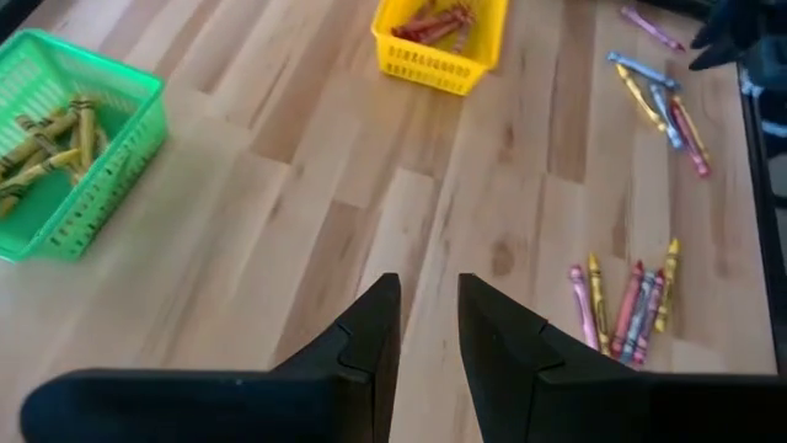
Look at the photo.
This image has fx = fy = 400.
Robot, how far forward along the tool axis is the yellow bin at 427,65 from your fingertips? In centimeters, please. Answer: 30 centimetres
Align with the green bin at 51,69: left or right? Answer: left
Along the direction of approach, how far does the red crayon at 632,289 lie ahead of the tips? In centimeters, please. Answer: 21 centimetres
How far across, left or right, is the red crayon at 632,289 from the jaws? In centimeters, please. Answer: 19 centimetres to the right
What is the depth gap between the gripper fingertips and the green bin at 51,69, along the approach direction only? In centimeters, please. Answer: 23 centimetres
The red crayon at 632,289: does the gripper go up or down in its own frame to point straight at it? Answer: down
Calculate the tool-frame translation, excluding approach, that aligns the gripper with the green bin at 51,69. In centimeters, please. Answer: 28 centimetres to the left, 6 centimetres up
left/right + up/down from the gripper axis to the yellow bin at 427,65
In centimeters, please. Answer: 2 centimetres to the right, 7 centimetres up
